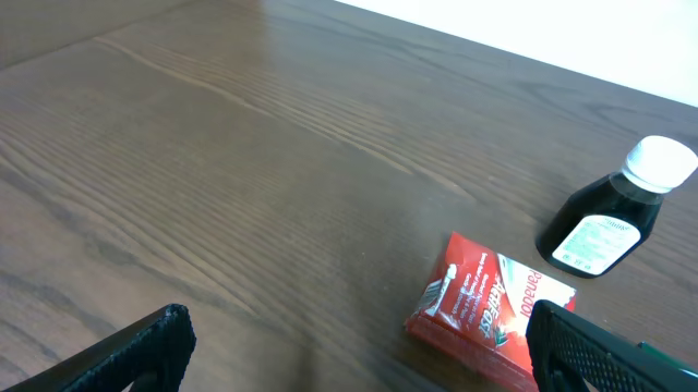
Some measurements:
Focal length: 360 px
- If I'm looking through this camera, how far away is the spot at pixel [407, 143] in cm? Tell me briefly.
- Depth: 36.4cm.
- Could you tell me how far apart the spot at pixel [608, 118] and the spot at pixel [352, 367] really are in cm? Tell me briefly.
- ~43.8cm
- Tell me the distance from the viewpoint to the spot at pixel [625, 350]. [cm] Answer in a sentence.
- I'd estimate 6.6cm.
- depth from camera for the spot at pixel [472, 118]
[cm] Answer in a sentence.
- The depth is 40.7cm.
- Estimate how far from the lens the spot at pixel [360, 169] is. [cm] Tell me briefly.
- Around 33.0cm.
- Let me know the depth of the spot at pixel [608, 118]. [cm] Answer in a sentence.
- I'd estimate 43.6cm.
